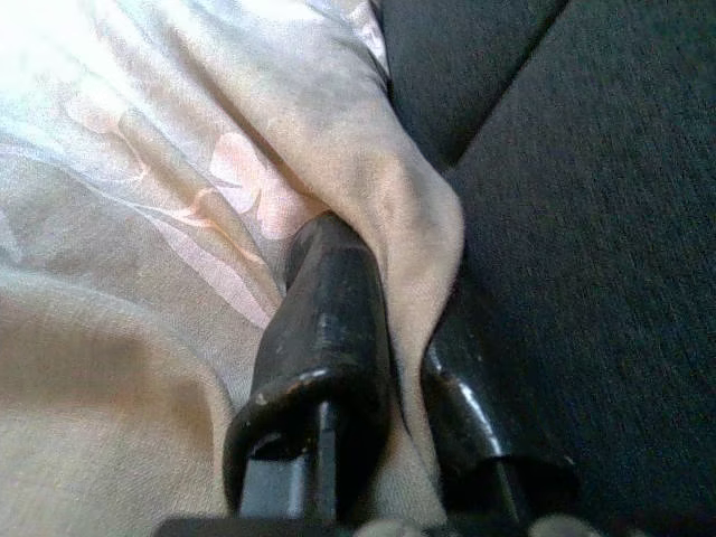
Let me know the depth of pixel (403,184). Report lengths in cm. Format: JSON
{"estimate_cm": 8.1}

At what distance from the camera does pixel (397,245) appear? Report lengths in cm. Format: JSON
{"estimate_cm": 7.1}

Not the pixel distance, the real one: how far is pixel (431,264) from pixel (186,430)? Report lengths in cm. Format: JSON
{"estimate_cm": 4.5}

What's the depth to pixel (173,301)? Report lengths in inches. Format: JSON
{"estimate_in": 3.3}

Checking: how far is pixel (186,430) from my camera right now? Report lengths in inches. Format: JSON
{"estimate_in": 2.7}

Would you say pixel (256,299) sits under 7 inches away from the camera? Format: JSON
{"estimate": true}

